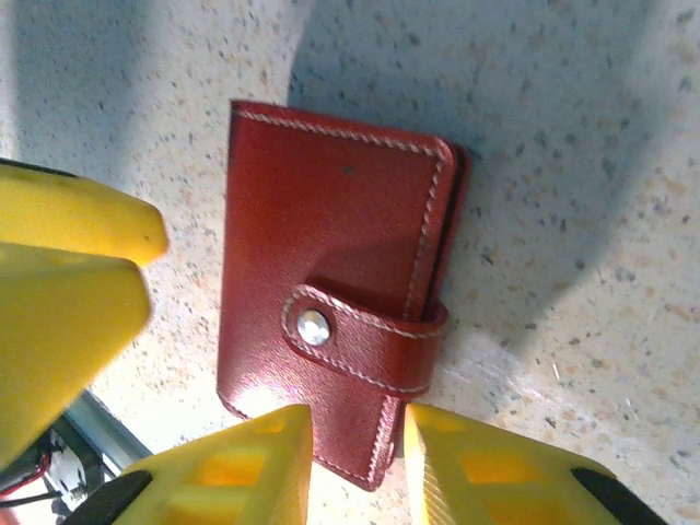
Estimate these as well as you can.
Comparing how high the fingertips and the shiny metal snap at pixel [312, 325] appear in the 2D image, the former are lower.
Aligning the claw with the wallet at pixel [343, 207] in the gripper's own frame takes 0.3cm left and 3.9cm up.
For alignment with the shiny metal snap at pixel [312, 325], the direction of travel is left.
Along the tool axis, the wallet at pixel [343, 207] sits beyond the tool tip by 3.3cm.
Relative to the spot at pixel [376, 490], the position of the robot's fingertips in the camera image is higher.
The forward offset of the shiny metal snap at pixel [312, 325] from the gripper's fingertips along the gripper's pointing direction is 2.7cm.
